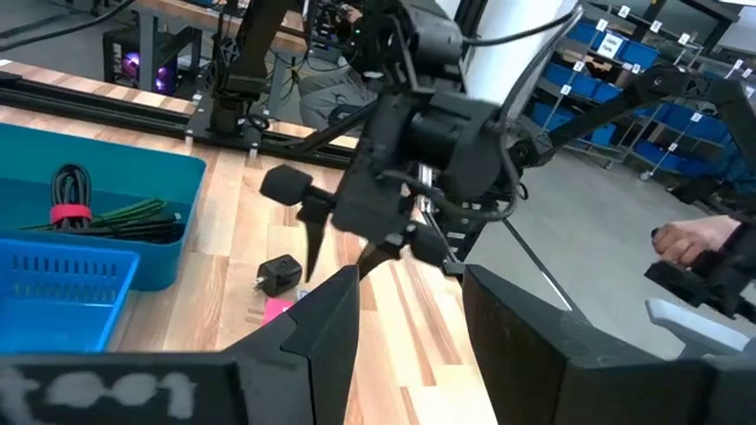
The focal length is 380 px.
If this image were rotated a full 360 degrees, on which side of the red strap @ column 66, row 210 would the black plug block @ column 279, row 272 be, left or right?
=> Right
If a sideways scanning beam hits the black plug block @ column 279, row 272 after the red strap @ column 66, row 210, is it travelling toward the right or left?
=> Right
